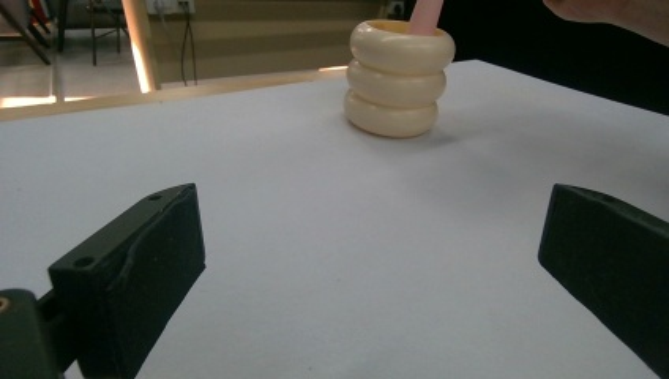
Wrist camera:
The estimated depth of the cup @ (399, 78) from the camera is 0.320 m.
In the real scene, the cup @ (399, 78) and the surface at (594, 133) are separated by 0.276 m, point to point.
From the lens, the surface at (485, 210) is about 0.265 m away.
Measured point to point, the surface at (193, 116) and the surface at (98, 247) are 0.330 m apart.
